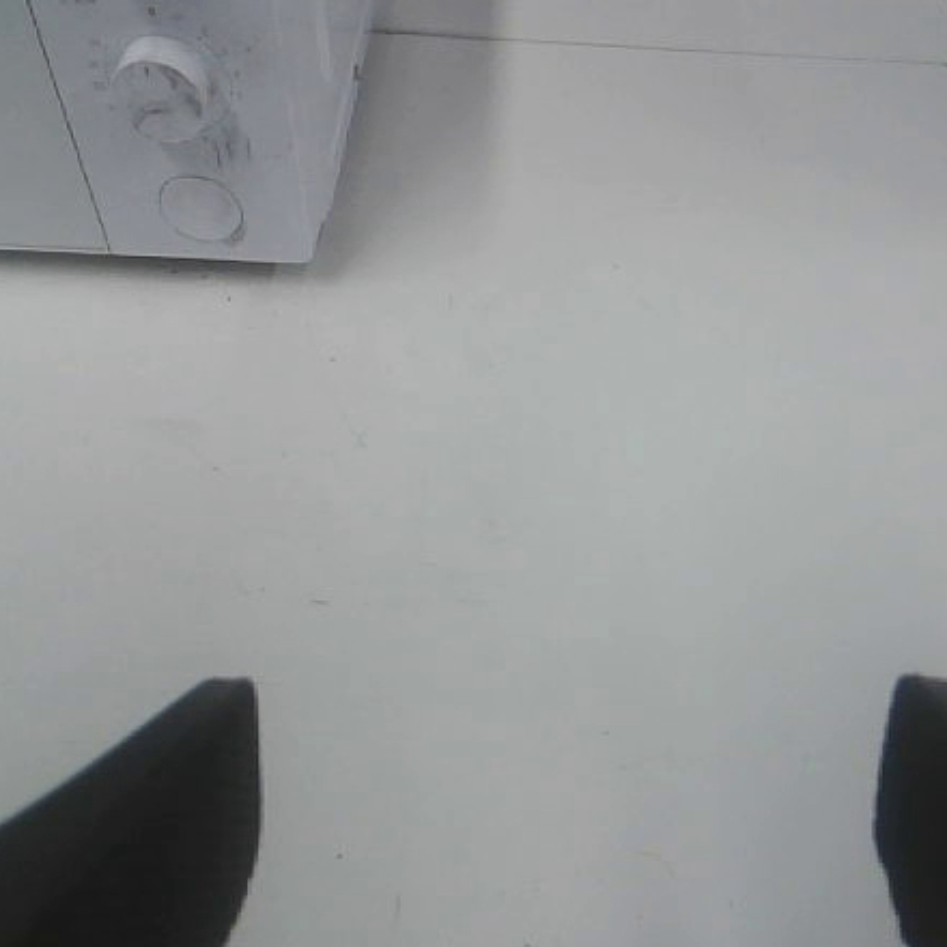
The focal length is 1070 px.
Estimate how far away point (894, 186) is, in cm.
61.1
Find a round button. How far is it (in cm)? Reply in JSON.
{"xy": [199, 205], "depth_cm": 48.2}
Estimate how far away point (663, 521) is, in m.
0.448
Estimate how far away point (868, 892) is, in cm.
35.7
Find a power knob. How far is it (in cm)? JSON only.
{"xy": [160, 80], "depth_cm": 41.6}
